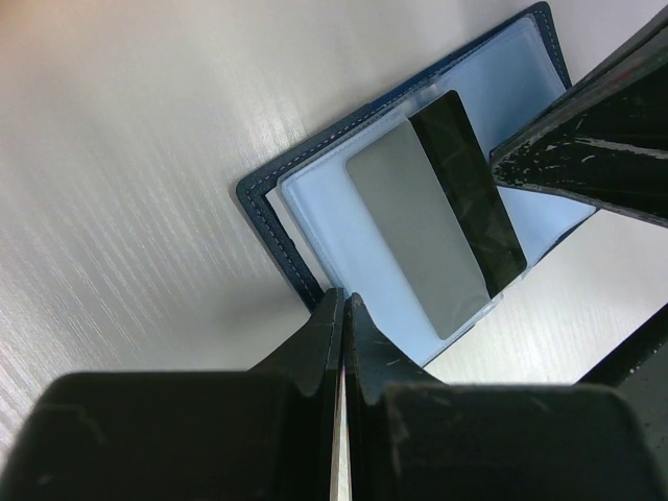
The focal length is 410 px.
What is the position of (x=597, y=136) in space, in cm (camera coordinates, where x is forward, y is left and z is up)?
(13.6, -8.8, 3.8)

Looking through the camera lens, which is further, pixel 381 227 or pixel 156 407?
pixel 381 227

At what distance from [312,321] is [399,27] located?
0.116 meters

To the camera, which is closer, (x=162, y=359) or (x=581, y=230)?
(x=162, y=359)

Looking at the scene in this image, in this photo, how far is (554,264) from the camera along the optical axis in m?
0.206

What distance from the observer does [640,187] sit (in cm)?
13.7

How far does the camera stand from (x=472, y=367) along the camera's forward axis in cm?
19.2

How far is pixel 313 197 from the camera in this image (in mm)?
146

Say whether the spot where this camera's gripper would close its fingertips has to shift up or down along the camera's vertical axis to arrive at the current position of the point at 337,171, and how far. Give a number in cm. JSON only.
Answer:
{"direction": "up", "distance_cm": 4.7}

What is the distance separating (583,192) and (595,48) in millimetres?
98

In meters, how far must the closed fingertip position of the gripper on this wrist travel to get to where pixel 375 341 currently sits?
0.054

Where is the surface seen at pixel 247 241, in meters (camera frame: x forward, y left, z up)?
(0.141, 0.031, 0.002)

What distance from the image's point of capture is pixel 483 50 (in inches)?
6.60

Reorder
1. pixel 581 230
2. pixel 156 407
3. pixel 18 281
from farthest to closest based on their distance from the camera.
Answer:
pixel 581 230 > pixel 18 281 > pixel 156 407

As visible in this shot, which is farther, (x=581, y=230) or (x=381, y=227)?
(x=581, y=230)

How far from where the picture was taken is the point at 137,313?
0.129 metres

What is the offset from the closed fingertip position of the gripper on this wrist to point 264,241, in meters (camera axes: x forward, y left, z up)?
(-0.007, 0.026, 0.022)

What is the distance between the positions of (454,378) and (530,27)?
0.160m

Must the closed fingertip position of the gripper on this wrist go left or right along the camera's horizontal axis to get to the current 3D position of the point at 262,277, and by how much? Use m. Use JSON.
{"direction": "left", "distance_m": 0.027}

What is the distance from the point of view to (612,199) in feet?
0.463

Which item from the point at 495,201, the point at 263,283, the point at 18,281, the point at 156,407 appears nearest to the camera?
the point at 156,407

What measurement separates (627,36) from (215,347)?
247 mm

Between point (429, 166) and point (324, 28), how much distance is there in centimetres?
6.3

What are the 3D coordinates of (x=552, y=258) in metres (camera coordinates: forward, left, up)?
(0.205, -0.110, -0.005)

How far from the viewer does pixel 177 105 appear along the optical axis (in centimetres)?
12.7

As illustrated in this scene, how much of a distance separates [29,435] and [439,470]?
3.2 centimetres

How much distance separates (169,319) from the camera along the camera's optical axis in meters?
0.133
